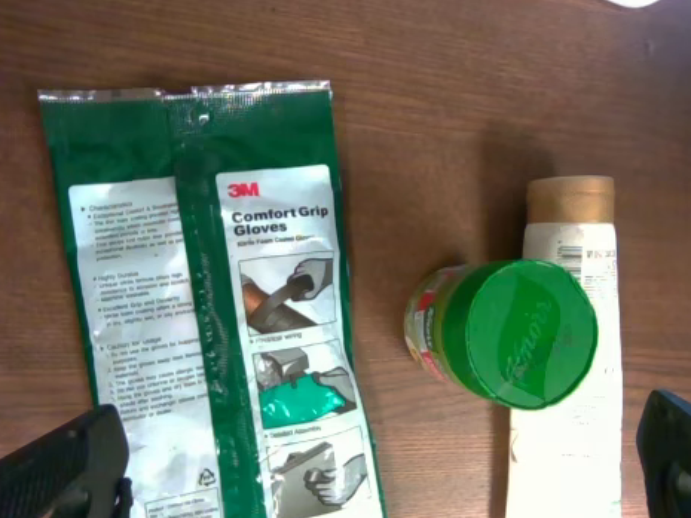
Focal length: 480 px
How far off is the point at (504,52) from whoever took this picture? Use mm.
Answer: The point at (504,52) lies at roughly 308mm from the camera.
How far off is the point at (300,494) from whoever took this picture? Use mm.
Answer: The point at (300,494) lies at roughly 244mm from the camera.
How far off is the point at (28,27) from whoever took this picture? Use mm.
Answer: The point at (28,27) lies at roughly 254mm from the camera.
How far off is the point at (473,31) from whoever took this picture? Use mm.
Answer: The point at (473,31) lies at roughly 304mm from the camera.
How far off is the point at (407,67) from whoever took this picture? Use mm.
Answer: The point at (407,67) lies at roughly 293mm from the camera.
